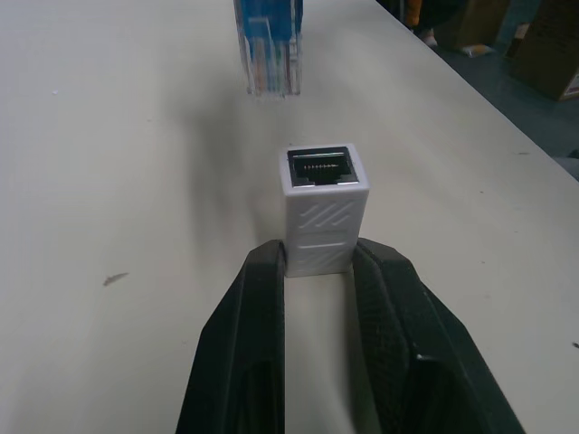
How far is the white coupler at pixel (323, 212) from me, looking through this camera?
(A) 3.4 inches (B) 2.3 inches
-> (A)
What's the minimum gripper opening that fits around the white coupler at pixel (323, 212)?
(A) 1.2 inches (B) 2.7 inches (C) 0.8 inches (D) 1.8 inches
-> (C)
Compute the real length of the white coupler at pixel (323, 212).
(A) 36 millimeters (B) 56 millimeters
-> (A)
